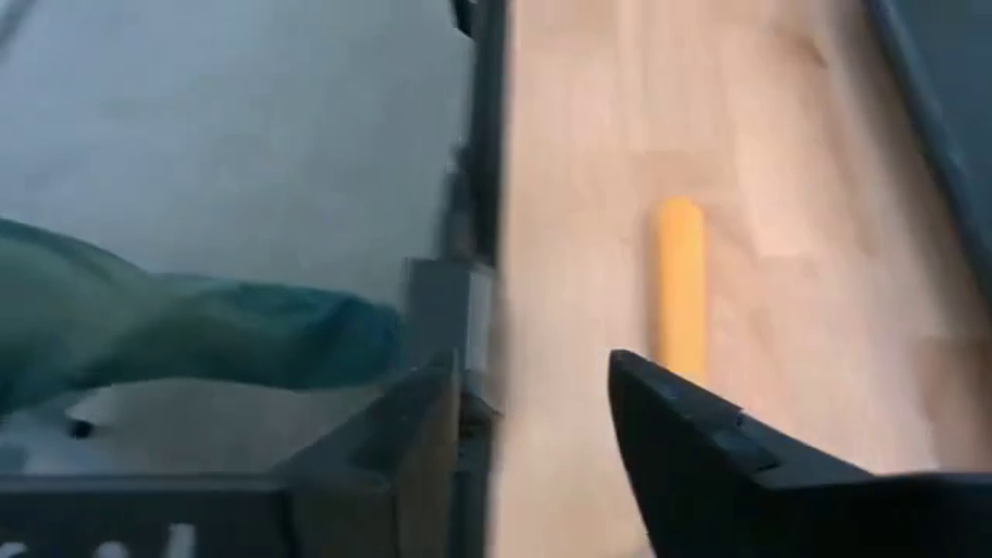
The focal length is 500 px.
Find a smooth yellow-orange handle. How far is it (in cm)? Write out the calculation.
Pixel: (679, 346)
Endpoints: (657, 291), (706, 291)
Size in pixels = 706 - 657 = 49 px
Real size ≈ 1.9 cm
Distance from the camera = focal length × real size / size in pixels = 500 × 1.9 / 49 = 19.4 cm
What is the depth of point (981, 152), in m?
0.204
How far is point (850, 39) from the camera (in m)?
0.237
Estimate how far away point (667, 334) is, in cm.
18.8
